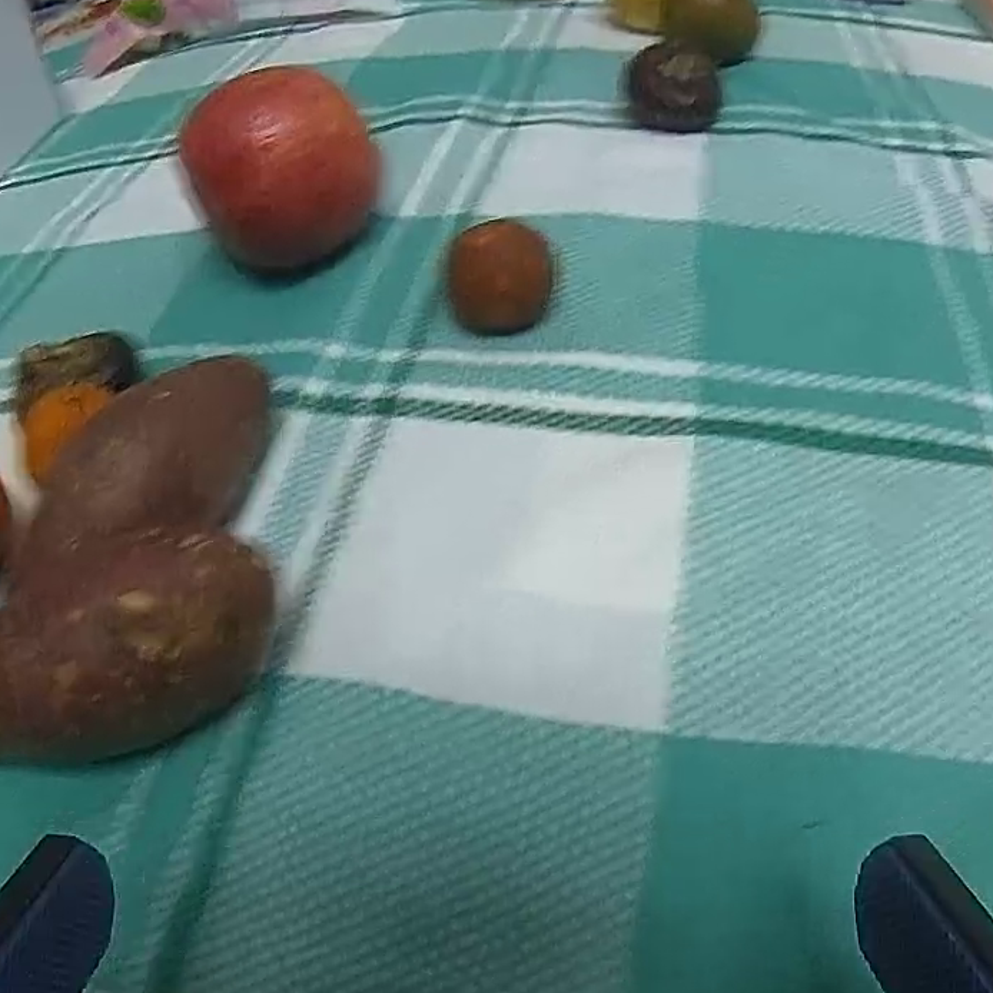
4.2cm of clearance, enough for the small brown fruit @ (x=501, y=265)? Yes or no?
Yes
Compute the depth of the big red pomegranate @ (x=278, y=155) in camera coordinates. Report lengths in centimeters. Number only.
22.5
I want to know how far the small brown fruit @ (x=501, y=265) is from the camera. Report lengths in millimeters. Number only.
215
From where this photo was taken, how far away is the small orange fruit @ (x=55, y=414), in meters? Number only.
0.195
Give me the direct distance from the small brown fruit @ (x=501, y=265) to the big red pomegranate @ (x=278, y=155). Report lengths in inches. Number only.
3.0
